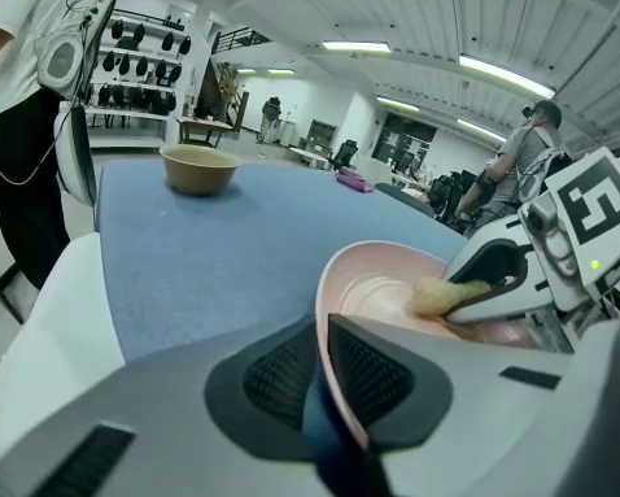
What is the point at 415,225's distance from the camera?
480mm

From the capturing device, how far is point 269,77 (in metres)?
4.145

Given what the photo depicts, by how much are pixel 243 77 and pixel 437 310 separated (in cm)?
687.5

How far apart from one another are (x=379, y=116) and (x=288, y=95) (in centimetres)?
246.8

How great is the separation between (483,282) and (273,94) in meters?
5.945

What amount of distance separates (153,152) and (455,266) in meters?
3.763

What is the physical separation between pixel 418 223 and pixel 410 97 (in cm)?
482.3

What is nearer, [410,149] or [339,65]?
[339,65]

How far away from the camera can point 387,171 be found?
4.106 feet

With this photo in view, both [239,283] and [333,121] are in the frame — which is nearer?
[239,283]

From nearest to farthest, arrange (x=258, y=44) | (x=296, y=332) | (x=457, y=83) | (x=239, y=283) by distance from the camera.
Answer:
(x=296, y=332)
(x=239, y=283)
(x=457, y=83)
(x=258, y=44)

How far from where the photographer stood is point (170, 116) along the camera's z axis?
7.436 feet

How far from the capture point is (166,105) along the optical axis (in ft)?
6.898

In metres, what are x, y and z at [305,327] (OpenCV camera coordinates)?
(-0.002, 0.042, 0.102)

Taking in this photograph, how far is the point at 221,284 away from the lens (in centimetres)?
14.5

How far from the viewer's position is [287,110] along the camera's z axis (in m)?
4.302

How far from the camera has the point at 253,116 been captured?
15.286 feet

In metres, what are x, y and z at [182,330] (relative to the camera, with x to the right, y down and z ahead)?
(-0.077, 0.052, 0.106)

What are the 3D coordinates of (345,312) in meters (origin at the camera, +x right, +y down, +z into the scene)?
(0.027, 0.050, 0.151)

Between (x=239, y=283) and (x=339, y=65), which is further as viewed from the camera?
(x=339, y=65)

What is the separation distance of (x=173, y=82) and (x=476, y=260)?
3.753m

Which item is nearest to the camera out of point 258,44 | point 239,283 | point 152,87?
point 239,283

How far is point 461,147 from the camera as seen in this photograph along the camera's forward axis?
3.628 metres
